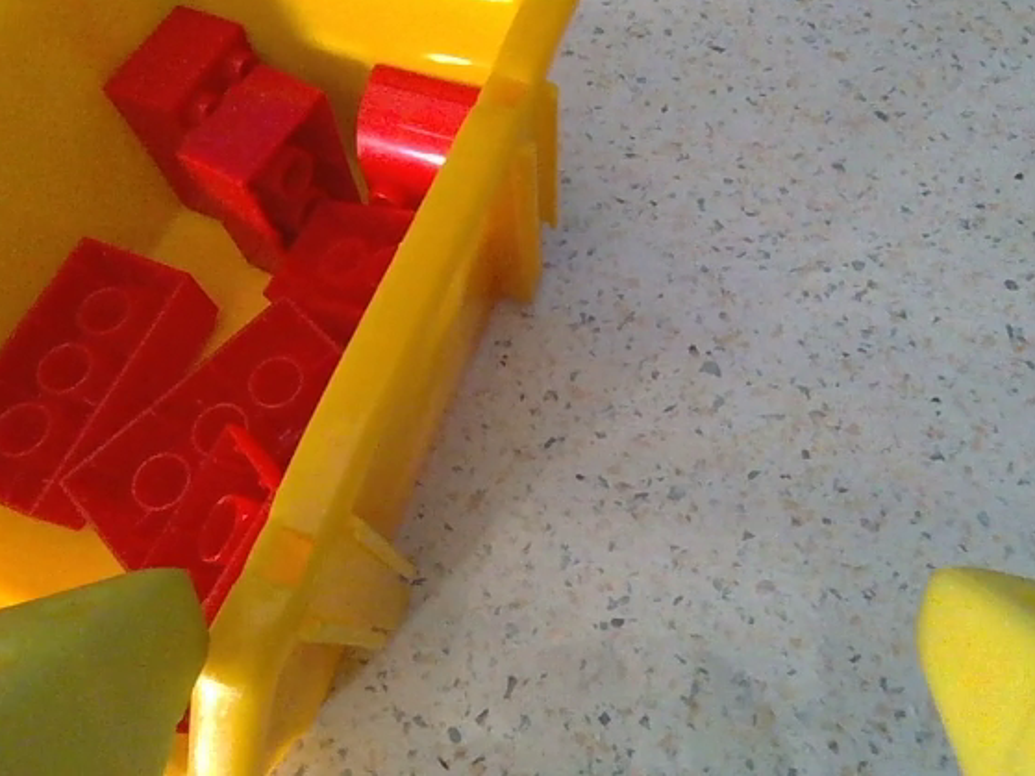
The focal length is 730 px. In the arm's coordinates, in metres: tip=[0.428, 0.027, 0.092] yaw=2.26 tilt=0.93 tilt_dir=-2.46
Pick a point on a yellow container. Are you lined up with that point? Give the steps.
Yellow container: at (436, 286)
Going straight down, the gripper lands at: (553, 651)
Offset right in the picture ≈ -0.018 m
Offset up in the picture ≈ 0.050 m
Picture right, in the arm's axes = (cos(yaw), sin(yaw)) = (cos(2.26), sin(2.26)) = (-0.636, 0.772)
Picture up, in the arm's axes = (-sin(yaw), cos(yaw)) = (-0.772, -0.636)
Move = offset right × picture right + offset up × picture up = -0.018 × (-0.636, 0.772) + 0.050 × (-0.772, -0.636) = (-0.027, -0.046) m
Goal = tip + move = (0.428, 0.027) + (-0.027, -0.046) = (0.401, -0.019) m
Length of the move = √((-0.027)² + (-0.046)²) = 0.053 m
Lined up (within 0.02 m)? 0.053 ≥ 0.02, so no
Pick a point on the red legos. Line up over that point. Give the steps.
Red legos: at (62, 378)
Going straight down, the gripper lands at: (553, 651)
Offset right in the picture ≈ -0.113 m
Offset up in the picture ≈ 0.057 m
Picture right, in the arm's axes = (cos(yaw), sin(yaw)) = (cos(2.26), sin(2.26)) = (-0.636, 0.772)
Picture up, in the arm's axes = (-sin(yaw), cos(yaw)) = (-0.772, -0.636)
Move = offset right × picture right + offset up × picture up = -0.113 × (-0.636, 0.772) + 0.057 × (-0.772, -0.636) = (0.028, -0.123) m
Goal = tip + move = (0.428, 0.027) + (0.028, -0.123) = (0.456, -0.096) m
Length of the move = √(0.028² + (-0.123)²) = 0.126 m
Lined up already (within 0.02 m)? 0.126 ≥ 0.02, so no
